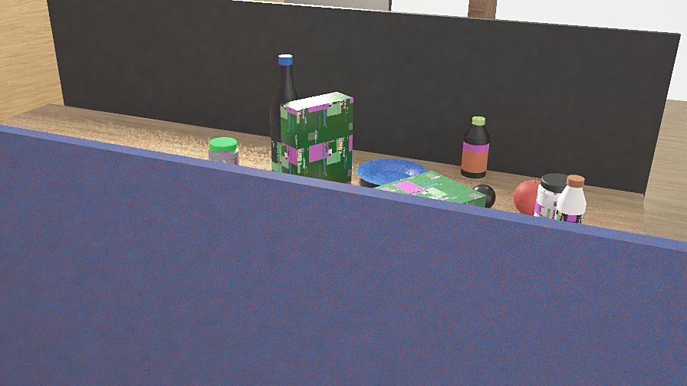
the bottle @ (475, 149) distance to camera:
1.6 m.
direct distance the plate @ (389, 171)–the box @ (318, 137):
0.3 m.
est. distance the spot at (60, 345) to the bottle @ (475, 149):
1.0 m.
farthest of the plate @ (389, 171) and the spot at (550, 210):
The plate @ (389, 171).
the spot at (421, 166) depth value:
1.6 m.
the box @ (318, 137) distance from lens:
1.4 m.
